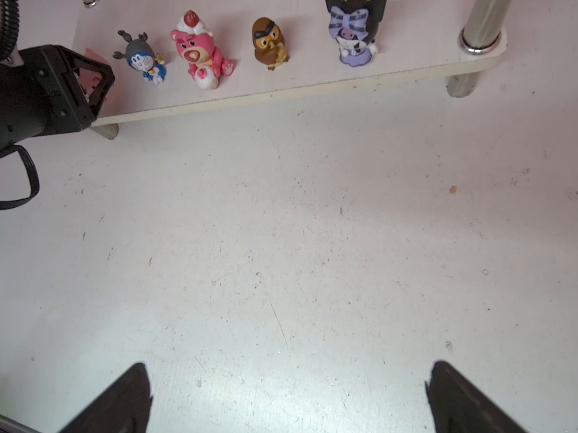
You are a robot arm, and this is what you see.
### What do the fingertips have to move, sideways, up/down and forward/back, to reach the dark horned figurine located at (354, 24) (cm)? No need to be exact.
5 to the right, 11 up, 20 forward

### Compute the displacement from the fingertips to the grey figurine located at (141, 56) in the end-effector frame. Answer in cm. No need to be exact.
16 to the left, 8 up, 29 forward

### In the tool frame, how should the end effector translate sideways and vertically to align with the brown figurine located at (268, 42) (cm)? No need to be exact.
2 to the left, 9 up

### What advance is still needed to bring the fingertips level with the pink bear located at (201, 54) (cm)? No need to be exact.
26

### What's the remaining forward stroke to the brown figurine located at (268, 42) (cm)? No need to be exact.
25

